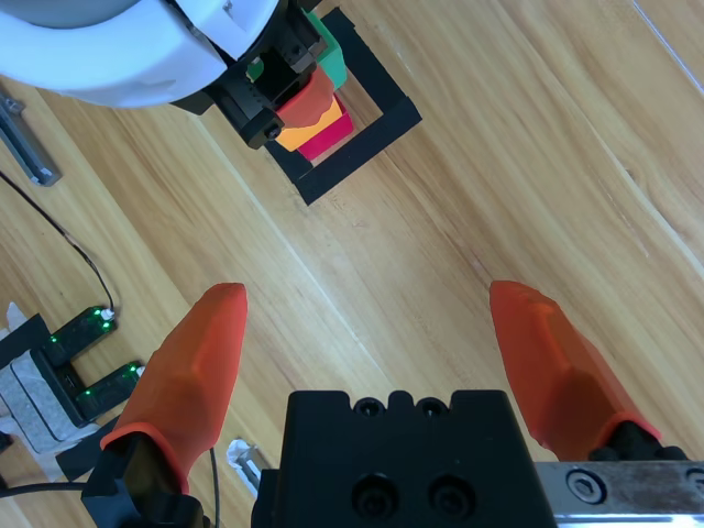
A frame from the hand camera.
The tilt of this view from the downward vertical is 7 degrees.
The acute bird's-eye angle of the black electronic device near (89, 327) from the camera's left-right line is 32 degrees.
